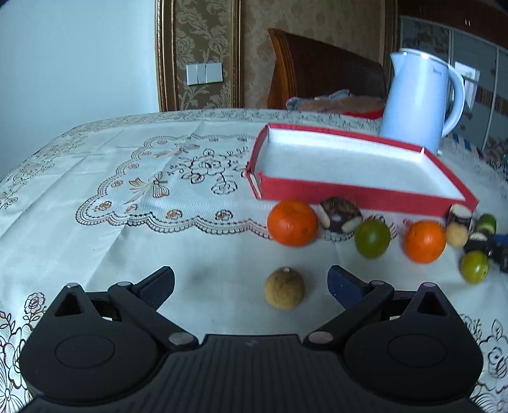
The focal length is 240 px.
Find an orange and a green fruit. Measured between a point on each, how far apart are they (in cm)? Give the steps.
Orange: at (293, 224), depth ≈ 19.3 cm
Green fruit: at (373, 237), depth ≈ 18.2 cm
Difference across the image ≈ 6.9 cm
Depth difference = 19.3 − 18.2 = 1.1 cm
Straight-line distance = √(difference across the image² + depth difference²) = √(6.9² + 1.1²) = 7.0 cm
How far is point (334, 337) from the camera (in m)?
0.060
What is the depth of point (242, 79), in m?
1.057
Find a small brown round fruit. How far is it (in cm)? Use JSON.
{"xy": [284, 286], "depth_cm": 14.8}
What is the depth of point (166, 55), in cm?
73.3
